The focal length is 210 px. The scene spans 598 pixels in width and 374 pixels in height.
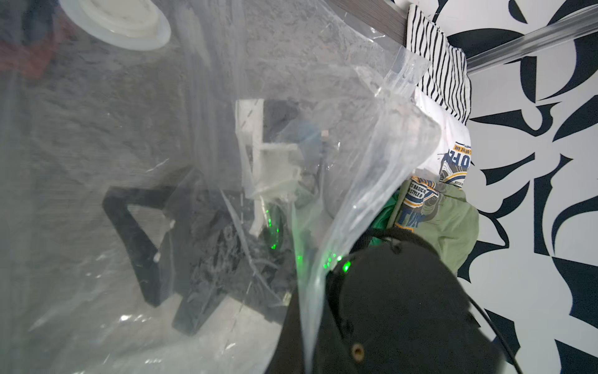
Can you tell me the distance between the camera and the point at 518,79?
21.17 inches

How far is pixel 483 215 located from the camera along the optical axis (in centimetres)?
58.1

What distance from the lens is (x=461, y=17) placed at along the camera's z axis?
0.478 metres

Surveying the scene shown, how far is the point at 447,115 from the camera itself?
17.43 inches

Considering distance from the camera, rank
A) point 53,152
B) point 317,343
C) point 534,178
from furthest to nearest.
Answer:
point 534,178
point 53,152
point 317,343

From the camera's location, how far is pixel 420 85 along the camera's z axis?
45.3cm

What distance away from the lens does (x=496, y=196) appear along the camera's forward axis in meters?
0.559

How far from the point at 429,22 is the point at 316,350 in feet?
2.067

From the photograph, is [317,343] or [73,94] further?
[73,94]

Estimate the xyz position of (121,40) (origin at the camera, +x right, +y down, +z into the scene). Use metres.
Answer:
(-0.165, -0.124, 0.193)

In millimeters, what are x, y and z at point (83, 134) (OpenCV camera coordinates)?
(-190, -40, 184)

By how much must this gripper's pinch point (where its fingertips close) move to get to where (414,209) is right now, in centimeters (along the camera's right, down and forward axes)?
(19.1, -0.9, 25.5)

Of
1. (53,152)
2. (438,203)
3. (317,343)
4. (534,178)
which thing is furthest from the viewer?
(534,178)

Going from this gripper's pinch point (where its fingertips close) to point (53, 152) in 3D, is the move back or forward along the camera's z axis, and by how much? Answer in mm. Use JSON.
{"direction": "forward", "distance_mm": 78}

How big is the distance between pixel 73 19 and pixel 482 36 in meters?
0.766

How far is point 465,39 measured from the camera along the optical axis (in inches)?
20.97

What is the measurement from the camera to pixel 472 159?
1.999 feet

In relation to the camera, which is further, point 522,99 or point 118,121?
point 522,99

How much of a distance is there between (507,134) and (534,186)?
13.9 centimetres

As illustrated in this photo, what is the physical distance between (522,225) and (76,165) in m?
0.825

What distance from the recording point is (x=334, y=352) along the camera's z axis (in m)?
0.060

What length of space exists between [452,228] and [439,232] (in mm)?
27

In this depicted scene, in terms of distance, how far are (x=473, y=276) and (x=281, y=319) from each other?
2.181ft

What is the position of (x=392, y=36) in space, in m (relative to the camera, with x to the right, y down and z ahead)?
(0.185, -0.274, 0.416)

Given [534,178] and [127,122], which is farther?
[534,178]

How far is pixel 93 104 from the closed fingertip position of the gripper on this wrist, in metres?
0.237

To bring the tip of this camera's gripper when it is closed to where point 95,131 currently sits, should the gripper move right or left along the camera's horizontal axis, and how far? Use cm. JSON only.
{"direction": "left", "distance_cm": 18.4}
